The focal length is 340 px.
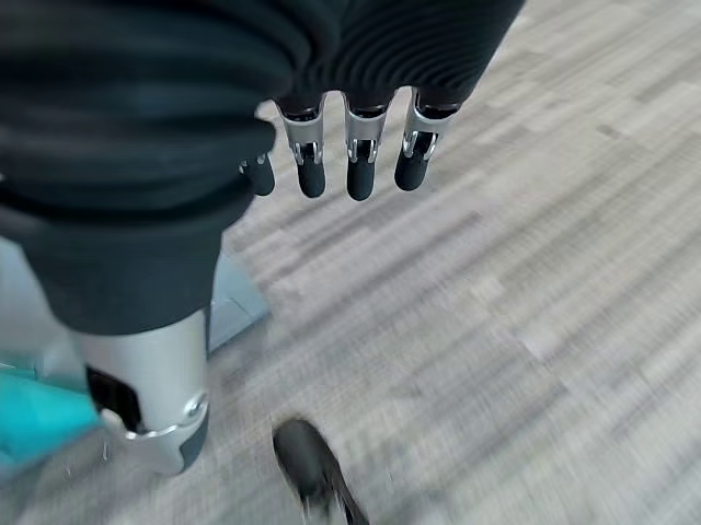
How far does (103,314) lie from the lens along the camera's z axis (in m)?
0.057

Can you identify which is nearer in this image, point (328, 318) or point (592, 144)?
point (328, 318)

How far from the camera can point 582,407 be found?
0.479m

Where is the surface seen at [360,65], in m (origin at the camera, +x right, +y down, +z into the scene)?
(0.006, -0.047, 0.076)

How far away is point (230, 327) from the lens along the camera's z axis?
52.1 cm

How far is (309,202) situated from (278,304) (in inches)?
9.07

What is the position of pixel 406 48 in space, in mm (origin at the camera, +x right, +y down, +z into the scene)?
(16, -50, 75)

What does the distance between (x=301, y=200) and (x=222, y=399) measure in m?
0.403

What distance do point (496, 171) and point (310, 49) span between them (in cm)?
74.1

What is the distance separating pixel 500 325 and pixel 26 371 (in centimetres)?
60.1

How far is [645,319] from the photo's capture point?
20.62 inches

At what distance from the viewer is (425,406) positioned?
19.64 inches

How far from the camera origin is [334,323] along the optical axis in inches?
22.49

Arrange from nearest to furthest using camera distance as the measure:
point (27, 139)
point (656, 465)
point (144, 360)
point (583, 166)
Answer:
point (27, 139), point (144, 360), point (656, 465), point (583, 166)

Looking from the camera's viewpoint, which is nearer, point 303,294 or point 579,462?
point 579,462

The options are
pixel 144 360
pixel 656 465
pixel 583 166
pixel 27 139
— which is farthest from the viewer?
pixel 583 166

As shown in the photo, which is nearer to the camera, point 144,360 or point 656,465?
point 144,360

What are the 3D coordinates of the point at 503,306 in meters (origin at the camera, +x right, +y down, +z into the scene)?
(0.274, 0.045, 0.559)

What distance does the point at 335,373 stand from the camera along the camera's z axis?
0.532 metres

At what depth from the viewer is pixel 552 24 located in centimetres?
90.3

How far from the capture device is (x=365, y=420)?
49.7 centimetres

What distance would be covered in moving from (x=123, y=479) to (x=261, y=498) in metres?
0.206

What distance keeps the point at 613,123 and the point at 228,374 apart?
91.7 cm
